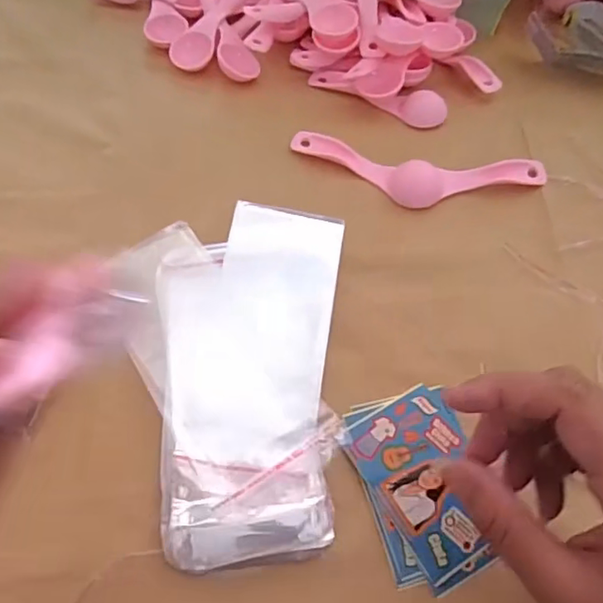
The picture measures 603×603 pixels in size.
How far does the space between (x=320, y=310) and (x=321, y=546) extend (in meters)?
0.13

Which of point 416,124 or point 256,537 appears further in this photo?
point 416,124

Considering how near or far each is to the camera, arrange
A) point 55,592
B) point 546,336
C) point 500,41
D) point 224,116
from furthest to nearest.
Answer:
point 500,41
point 224,116
point 546,336
point 55,592

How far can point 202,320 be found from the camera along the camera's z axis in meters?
0.34

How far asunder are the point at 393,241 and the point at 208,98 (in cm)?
19.1

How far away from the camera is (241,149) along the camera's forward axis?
42.0 cm

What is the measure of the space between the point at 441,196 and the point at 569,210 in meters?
0.09

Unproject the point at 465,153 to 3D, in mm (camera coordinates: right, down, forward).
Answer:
(123, -111, 424)

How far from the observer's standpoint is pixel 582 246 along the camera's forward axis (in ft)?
1.26

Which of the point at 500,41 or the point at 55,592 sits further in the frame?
the point at 500,41

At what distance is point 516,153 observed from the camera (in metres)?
0.43

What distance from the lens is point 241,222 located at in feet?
1.21

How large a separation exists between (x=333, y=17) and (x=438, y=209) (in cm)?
17.7

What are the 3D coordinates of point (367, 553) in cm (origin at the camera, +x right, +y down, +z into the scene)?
(3.5, 13.3, 29.9)

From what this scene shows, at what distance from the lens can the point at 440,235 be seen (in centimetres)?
39.3

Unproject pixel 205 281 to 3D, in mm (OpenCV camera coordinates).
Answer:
(-59, -12, 347)

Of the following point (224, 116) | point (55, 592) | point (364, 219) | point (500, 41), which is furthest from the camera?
point (500, 41)

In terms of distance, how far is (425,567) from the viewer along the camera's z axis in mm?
292

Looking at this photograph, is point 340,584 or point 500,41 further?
point 500,41

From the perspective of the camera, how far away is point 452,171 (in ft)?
1.33

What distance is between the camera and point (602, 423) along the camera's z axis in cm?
20.7

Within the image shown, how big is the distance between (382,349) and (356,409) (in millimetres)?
47

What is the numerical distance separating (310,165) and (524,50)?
23.8cm
